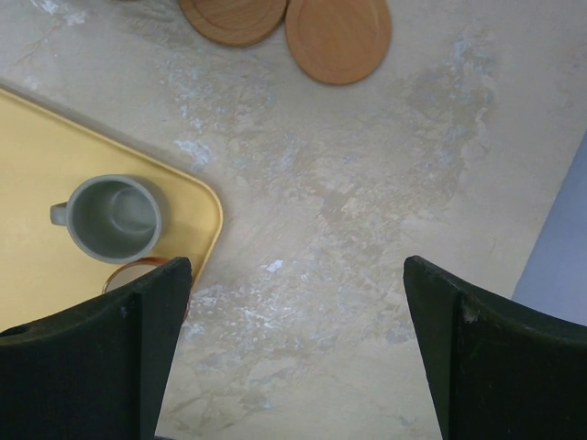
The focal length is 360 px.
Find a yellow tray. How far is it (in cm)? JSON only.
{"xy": [49, 153], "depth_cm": 29.6}
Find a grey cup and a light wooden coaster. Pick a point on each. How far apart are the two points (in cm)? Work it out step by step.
Grey cup: pixel (115, 215), depth ≈ 30.4 cm
Light wooden coaster: pixel (339, 38), depth ≈ 30.1 cm
Offset in the image plane ≈ 24.2 cm
Depth offset = 30.4 - 30.1 = 0.3 cm
Total distance = √(offset in the image plane² + depth offset²) = √(24.2² + 0.3²) = 24.2 cm
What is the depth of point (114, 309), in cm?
9.1
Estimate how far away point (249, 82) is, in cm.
30.5
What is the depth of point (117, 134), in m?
0.301
